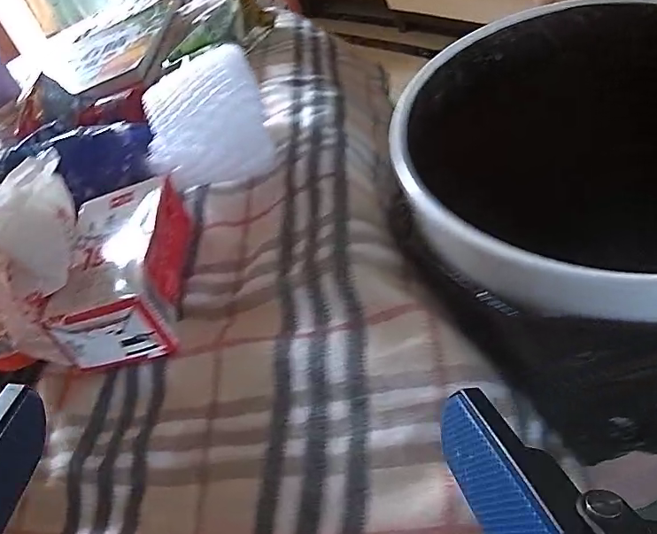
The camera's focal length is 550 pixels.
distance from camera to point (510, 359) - 16.5 cm
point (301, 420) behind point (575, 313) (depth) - 2.2 cm
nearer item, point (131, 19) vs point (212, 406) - Point (212, 406)
